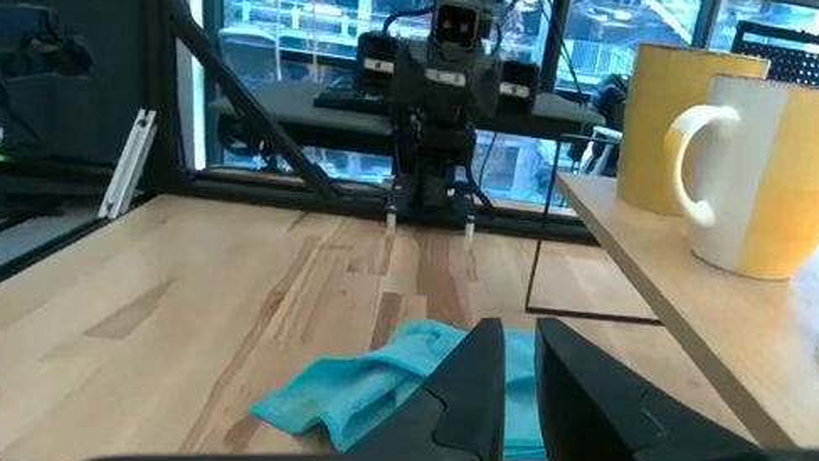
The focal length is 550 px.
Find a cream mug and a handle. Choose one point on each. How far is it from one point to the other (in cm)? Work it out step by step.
Cream mug: at (784, 135), depth ~ 26.6 cm
Handle: at (705, 116), depth ~ 27.5 cm
Gap across the image ~ 3.7 cm
Depth gap = 27.5 - 26.6 = 0.9 cm
Total distance = sqrt(gap across the image**2 + depth gap**2) = sqrt(3.7**2 + 0.9**2) = 3.8 cm
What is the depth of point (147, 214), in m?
0.656
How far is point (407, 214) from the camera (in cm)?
75.4
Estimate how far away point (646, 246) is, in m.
0.332
